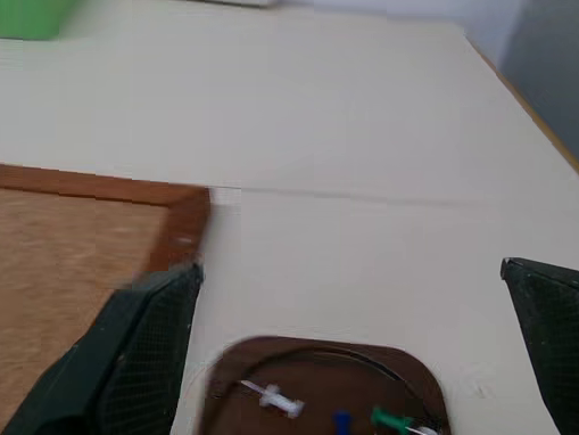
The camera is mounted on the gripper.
Prompt: How far are the tray at pixel (314,434) and point (263,401) from each other?
Response: 0.022 m.

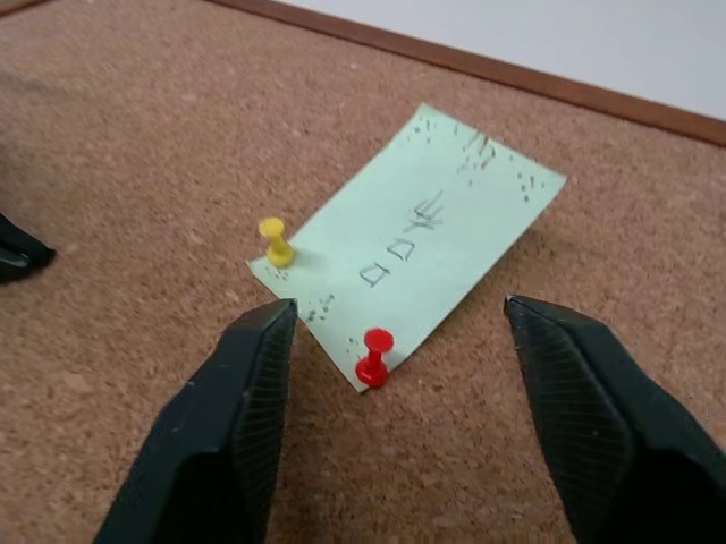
Prompt: How far are point (30,170) and point (701,296) from each other?
Response: 0.215 m.

